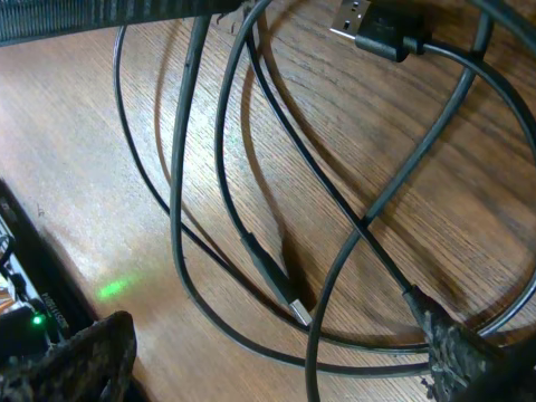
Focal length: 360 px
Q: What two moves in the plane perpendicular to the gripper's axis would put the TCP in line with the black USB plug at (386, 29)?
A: To center the black USB plug at (386, 29) on the tool axis, the gripper moves 1.2 inches right and 2.9 inches up.
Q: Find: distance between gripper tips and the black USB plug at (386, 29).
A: The gap from the gripper tips to the black USB plug at (386, 29) is around 3.7 inches.
